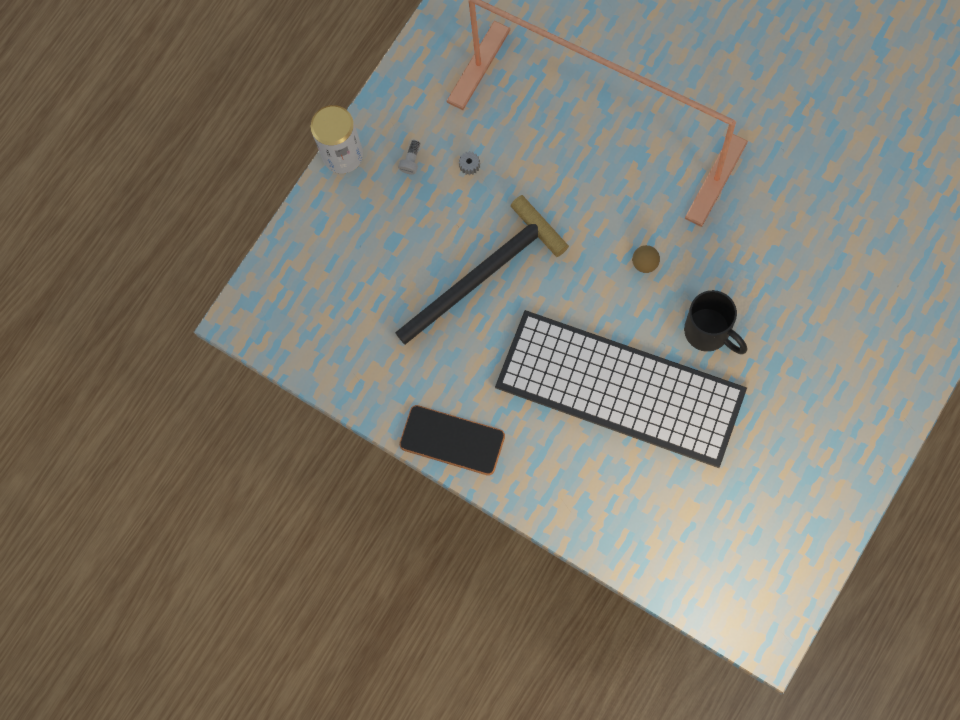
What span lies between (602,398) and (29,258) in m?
1.560

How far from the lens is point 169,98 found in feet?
10.699

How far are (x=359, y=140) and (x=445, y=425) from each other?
473mm

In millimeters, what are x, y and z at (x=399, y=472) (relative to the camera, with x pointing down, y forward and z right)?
(234, 3016, -167)

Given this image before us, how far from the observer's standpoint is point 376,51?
326.5 centimetres

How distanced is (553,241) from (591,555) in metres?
0.486

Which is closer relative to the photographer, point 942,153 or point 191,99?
point 942,153

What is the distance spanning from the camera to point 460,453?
218.4 centimetres

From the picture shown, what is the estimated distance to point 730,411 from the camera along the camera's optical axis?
217.4 centimetres

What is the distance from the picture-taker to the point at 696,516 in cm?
215.0

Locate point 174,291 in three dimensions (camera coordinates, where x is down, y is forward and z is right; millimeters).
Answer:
(-148, 3143, -662)

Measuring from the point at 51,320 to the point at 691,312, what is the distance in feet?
5.130

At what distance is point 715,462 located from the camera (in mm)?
2156

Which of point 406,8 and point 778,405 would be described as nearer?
point 778,405

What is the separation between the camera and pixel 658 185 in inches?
90.04

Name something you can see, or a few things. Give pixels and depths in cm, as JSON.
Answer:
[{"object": "hammer", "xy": [488, 267], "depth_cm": 224.0}, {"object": "keyboard", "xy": [621, 388], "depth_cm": 218.8}]

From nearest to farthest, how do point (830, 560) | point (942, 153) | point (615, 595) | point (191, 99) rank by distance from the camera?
point (830, 560), point (942, 153), point (615, 595), point (191, 99)

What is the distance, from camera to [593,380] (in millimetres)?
2194
